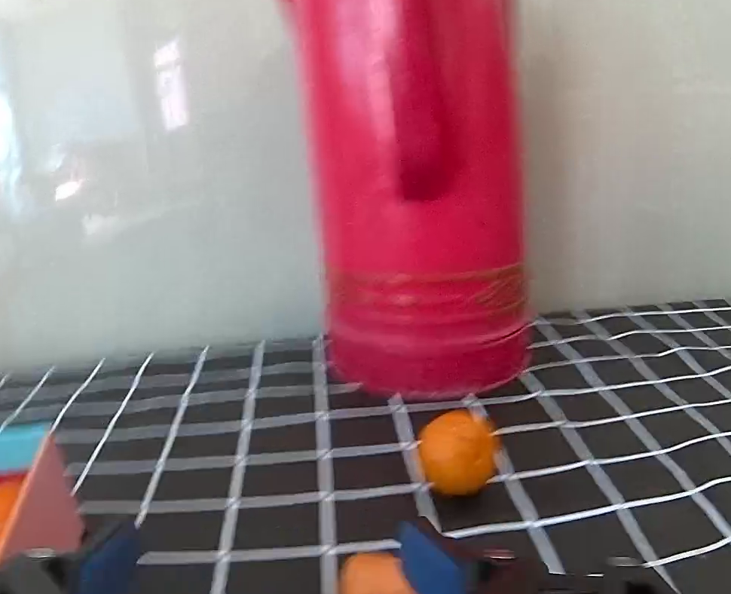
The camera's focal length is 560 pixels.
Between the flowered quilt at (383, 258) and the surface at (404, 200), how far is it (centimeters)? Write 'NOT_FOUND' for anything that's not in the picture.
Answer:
NOT_FOUND
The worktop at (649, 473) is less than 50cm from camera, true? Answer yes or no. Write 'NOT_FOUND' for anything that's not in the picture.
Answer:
Yes.
